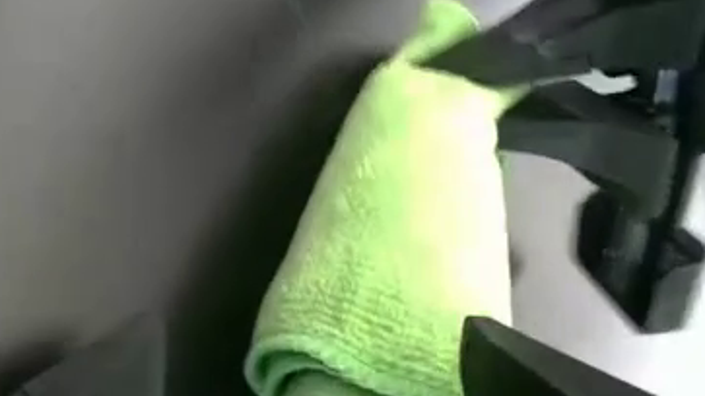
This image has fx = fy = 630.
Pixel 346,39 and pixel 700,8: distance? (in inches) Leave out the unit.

4.1

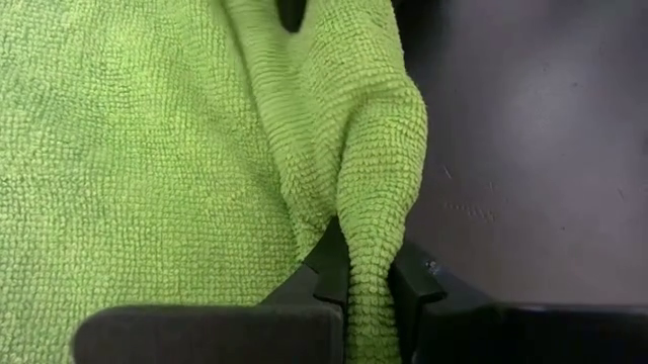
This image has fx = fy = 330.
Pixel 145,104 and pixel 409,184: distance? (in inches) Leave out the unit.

3.5

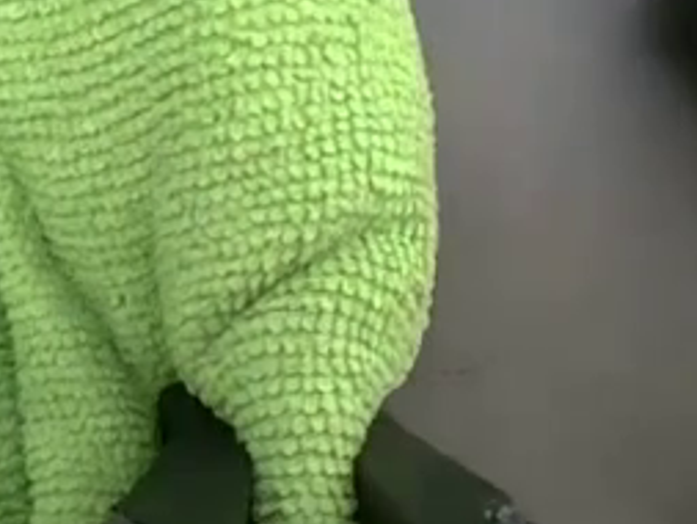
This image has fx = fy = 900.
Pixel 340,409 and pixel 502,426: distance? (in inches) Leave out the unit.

2.3

